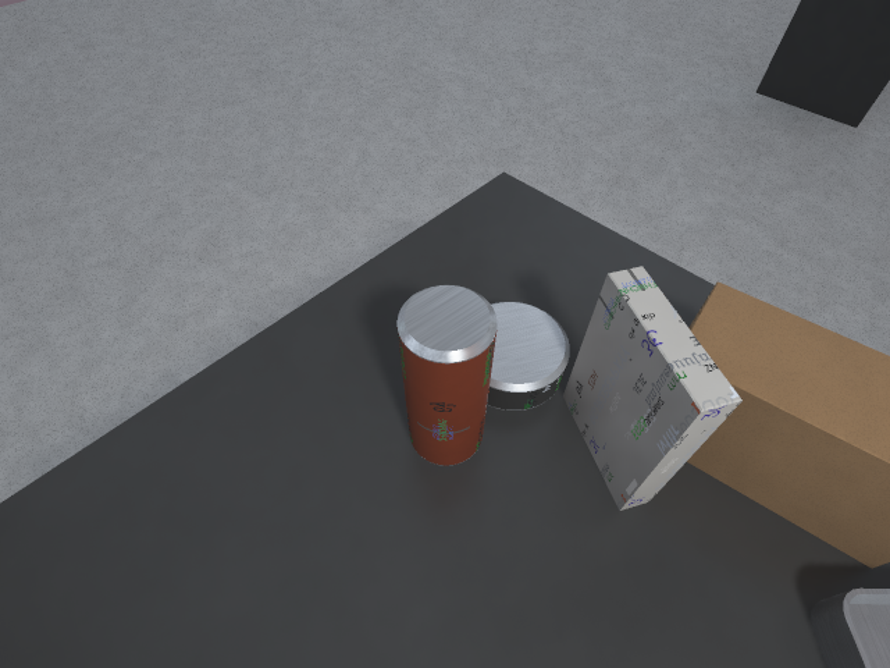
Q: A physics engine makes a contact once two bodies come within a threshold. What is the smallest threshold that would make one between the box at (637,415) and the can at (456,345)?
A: About 6.9 centimeters.
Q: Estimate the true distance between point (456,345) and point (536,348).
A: About 13.7 centimeters.
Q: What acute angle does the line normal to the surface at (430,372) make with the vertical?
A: About 90 deg.
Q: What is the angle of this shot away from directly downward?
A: About 38 deg.
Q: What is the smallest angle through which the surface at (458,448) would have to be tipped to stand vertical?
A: About 0 deg.
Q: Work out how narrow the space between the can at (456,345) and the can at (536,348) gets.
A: About 0.9 centimeters.
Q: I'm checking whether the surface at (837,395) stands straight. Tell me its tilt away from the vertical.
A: About 90 deg.
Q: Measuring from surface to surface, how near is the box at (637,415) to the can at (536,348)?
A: About 0.6 centimeters.
